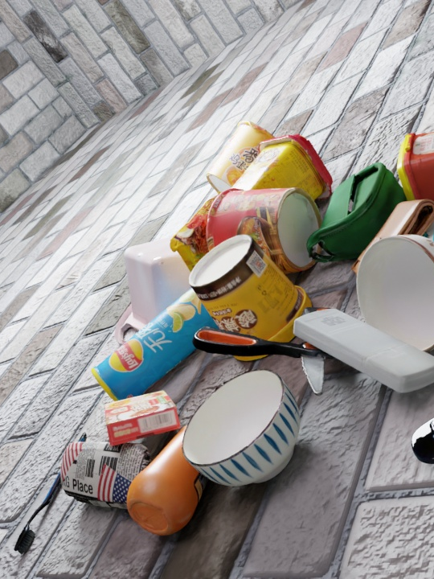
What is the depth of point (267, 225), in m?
0.933
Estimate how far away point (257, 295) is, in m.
0.833
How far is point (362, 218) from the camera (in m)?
0.910
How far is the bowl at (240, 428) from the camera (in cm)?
69.9
